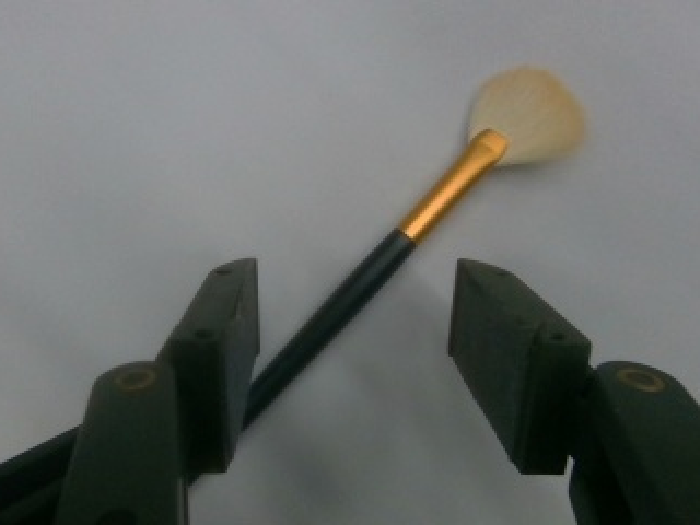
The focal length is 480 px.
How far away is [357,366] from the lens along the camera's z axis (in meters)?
0.118

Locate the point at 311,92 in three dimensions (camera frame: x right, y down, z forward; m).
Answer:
(-0.010, -0.044, 0.123)

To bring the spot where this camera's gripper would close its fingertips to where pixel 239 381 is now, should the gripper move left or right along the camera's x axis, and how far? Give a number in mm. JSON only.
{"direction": "left", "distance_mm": 18}

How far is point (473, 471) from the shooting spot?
0.117 metres

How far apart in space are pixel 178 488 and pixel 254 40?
112 millimetres

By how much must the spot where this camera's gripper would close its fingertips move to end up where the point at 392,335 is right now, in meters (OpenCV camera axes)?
(0.011, 0.010, 0.006)

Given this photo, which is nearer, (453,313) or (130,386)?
(130,386)

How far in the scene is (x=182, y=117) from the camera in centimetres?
12.1

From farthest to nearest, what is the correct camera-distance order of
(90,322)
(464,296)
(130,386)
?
1. (90,322)
2. (464,296)
3. (130,386)

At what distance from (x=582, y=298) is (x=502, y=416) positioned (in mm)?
57

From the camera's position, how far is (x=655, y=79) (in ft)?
0.418

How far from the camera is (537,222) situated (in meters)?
0.123

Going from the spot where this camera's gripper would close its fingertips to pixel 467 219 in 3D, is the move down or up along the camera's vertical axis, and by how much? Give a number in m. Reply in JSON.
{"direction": "up", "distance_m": 0.019}

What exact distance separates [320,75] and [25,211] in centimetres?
8.5

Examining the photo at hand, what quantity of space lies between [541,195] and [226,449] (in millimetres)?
96

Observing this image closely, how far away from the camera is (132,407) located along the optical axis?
5.9 cm

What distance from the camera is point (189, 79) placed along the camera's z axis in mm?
122

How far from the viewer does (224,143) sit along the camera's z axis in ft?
0.396

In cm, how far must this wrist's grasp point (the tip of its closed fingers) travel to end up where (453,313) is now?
2.5

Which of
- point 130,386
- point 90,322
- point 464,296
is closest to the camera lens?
point 130,386

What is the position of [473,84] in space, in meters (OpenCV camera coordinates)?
(0.032, -0.046, 0.125)

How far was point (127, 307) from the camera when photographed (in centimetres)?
11.6

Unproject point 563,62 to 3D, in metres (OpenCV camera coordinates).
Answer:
(0.055, -0.052, 0.127)

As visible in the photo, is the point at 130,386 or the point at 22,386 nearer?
the point at 130,386

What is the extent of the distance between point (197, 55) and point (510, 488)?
134mm

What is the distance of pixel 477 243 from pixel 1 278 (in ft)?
0.402
